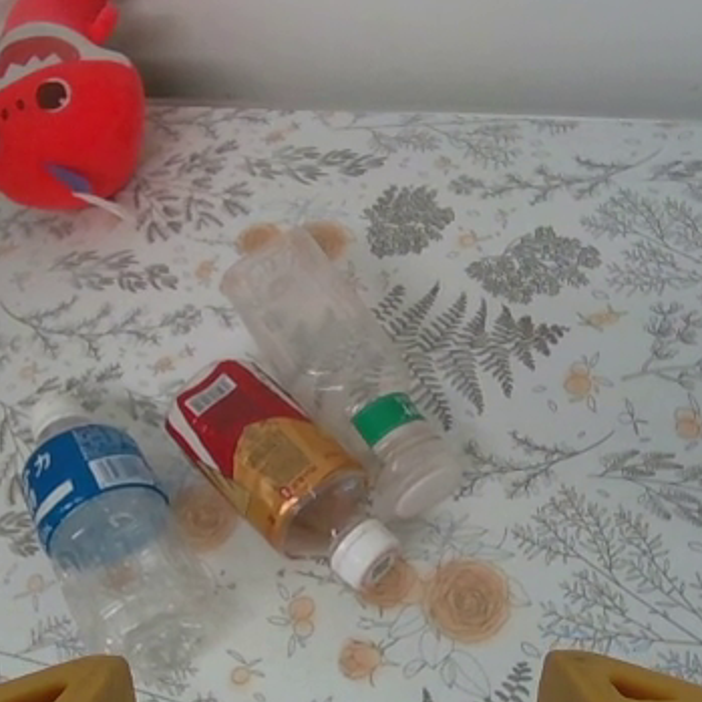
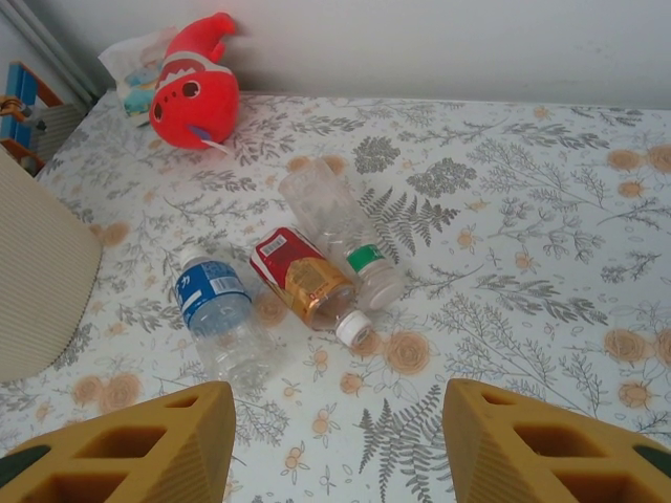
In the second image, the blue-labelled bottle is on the left.
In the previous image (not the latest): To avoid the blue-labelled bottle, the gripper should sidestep right.
